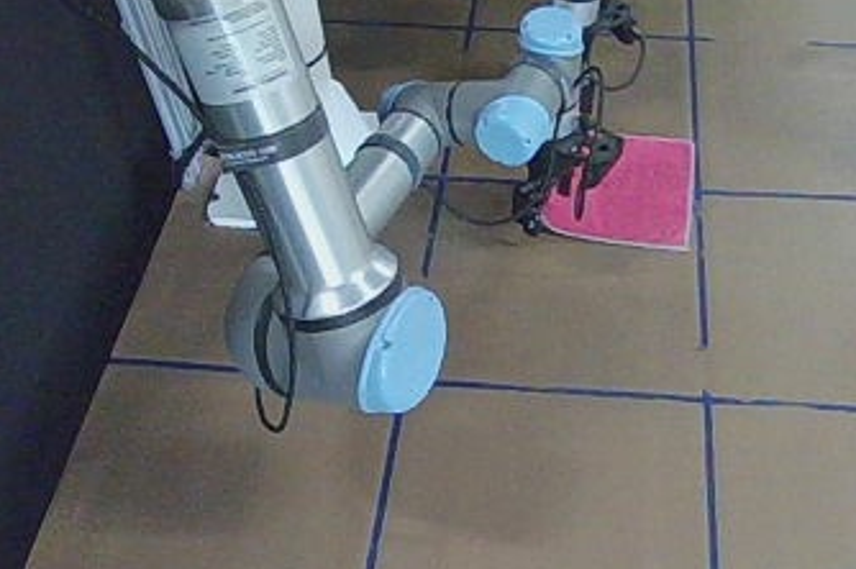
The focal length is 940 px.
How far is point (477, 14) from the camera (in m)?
1.729
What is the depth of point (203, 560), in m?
1.101
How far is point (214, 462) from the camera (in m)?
1.179
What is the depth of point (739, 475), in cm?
116.7
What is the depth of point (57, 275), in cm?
130.6
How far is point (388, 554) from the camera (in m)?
1.108
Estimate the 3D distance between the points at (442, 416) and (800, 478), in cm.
46.0
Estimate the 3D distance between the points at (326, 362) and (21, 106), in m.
0.641
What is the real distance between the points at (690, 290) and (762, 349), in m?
0.139
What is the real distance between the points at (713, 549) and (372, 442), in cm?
44.3
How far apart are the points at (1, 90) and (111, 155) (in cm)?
31.5
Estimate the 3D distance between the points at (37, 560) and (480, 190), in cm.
80.4
